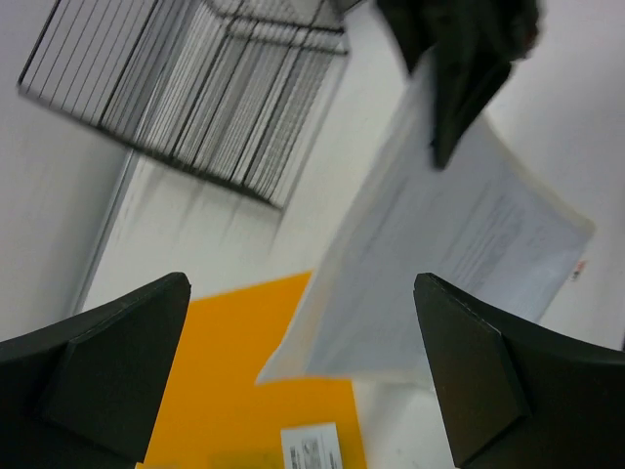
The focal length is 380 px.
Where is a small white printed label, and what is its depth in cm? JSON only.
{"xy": [309, 447], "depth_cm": 43.9}
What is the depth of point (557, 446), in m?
0.066
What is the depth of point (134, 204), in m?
0.618
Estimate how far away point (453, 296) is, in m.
0.113
